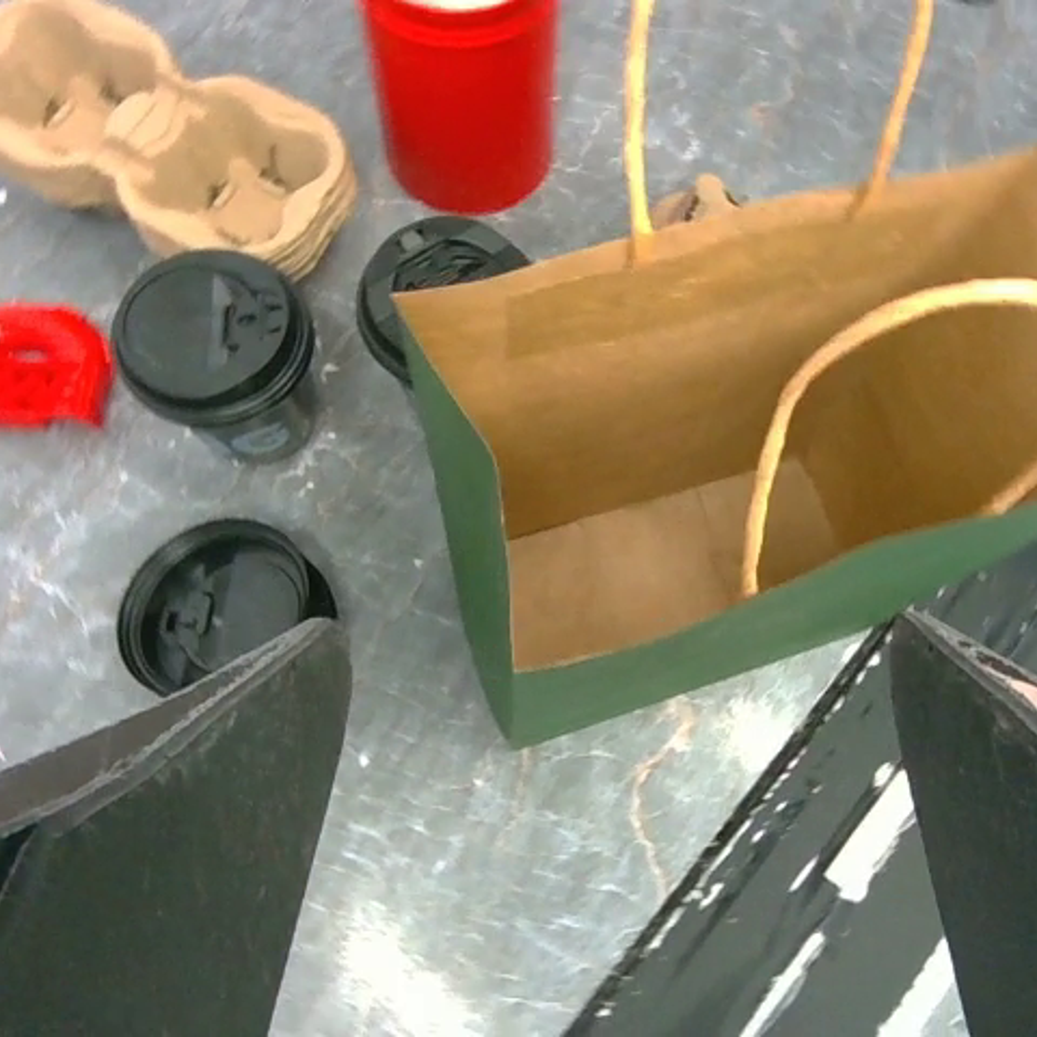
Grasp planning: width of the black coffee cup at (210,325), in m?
I'd say 0.085 meters.

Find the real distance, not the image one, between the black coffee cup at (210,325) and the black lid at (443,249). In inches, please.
About 4.5 inches, straight-line.

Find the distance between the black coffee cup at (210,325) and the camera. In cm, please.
Estimated at 42.8 centimeters.

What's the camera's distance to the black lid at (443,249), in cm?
The black lid at (443,249) sits about 45.0 centimeters away.

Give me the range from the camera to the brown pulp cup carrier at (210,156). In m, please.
0.515 meters, roughly.

